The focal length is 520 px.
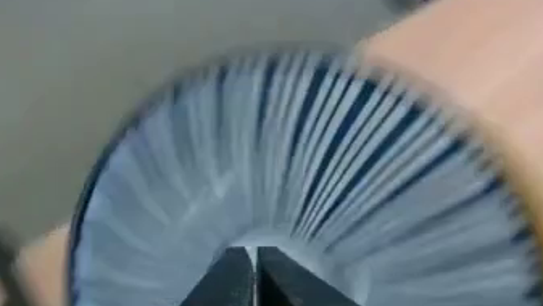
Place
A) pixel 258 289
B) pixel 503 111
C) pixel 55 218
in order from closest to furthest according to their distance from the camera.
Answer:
pixel 258 289
pixel 503 111
pixel 55 218

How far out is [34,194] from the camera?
1139 mm

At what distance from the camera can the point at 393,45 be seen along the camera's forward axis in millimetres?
295

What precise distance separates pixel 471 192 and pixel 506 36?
191 millimetres

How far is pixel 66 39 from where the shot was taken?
133.6cm

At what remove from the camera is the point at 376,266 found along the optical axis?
0.150 meters

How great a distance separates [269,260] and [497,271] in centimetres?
8.1

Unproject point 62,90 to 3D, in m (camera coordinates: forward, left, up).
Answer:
(1.266, 0.528, 0.157)

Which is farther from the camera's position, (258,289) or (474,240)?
(474,240)

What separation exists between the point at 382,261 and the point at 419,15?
0.646 feet

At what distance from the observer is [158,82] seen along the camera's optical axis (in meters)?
1.326

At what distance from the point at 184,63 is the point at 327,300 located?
52.40 inches

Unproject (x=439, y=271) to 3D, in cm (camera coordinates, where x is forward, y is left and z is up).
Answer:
(15.0, -4.6, -3.3)

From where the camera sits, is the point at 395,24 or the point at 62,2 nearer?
the point at 395,24

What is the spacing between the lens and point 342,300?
80mm

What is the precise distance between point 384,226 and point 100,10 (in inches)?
55.07

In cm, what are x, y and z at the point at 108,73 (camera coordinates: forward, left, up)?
(131.3, 42.0, 20.5)

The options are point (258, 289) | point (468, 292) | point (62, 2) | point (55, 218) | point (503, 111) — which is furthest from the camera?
point (62, 2)

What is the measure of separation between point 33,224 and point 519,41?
106.5cm

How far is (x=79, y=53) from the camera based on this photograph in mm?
1323

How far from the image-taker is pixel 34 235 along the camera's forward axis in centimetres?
109.7

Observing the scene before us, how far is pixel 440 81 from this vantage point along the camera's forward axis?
0.290 metres

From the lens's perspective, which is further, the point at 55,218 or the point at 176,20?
the point at 176,20
